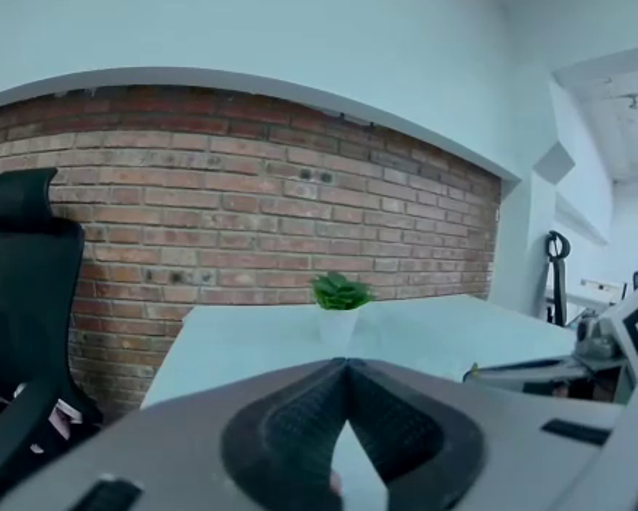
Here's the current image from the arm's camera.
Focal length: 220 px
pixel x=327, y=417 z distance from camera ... 0.08 metres
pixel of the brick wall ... x=248, y=200
